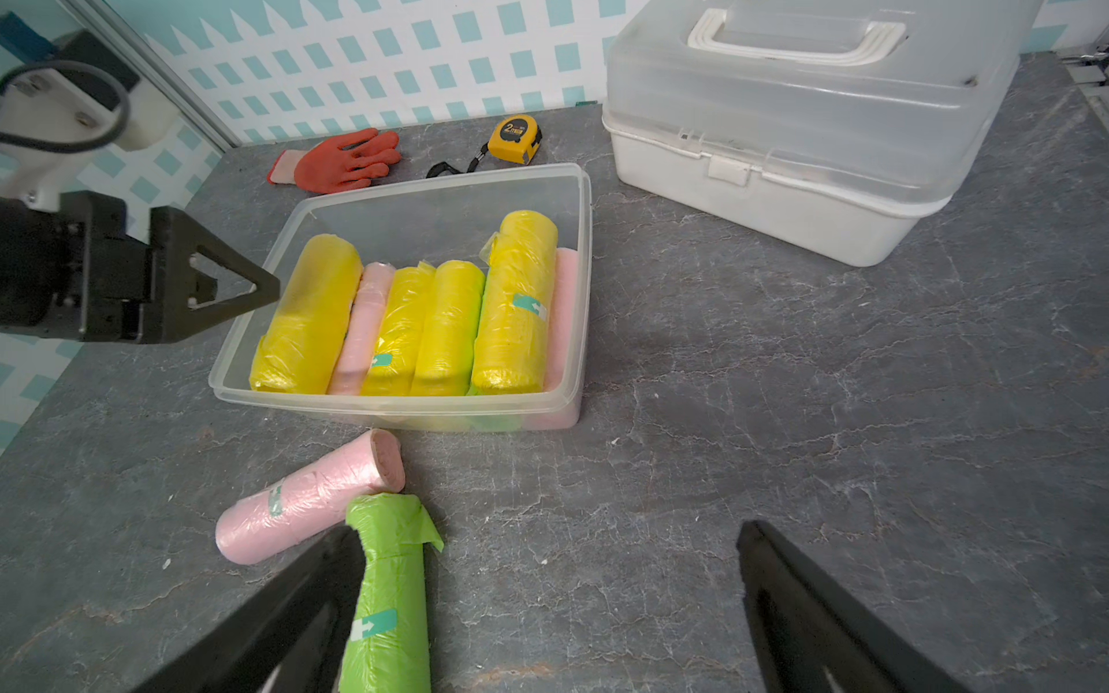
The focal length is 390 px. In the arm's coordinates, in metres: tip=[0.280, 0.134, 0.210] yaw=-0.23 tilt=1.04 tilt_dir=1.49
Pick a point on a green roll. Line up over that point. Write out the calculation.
Green roll: at (390, 599)
Where the gripper would land: (617, 582)
Gap right in the image ≈ -0.143 m
Gap up in the image ≈ -0.011 m
Image right, in the arm's axes = (cos(yaw), sin(yaw)) = (cos(-0.23), sin(-0.23)) = (0.974, -0.228)
Image up, in the arm's axes = (-sin(yaw), cos(yaw)) = (0.228, 0.974)
Move = gap right · image right + gap up · image up = -0.143 · (0.974, -0.228) + (-0.011) · (0.228, 0.974) = (-0.142, 0.022) m
Target = tip + move = (0.280, 0.134) + (-0.142, 0.022) = (0.138, 0.156) m
Distance to move = √((-0.142)² + 0.022²) = 0.144 m
Lined up already (within 0.02 m)? 0.144 ≥ 0.02, so no
